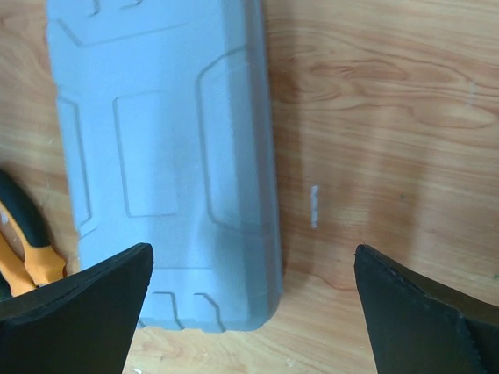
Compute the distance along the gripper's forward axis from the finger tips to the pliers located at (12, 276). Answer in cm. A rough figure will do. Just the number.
4

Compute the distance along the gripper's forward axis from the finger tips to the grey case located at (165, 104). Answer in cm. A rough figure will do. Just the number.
7

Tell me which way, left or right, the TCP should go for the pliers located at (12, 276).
left

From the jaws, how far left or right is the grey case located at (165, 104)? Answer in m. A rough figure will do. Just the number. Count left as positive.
0.05

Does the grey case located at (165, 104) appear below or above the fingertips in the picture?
above

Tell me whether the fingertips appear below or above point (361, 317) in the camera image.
above

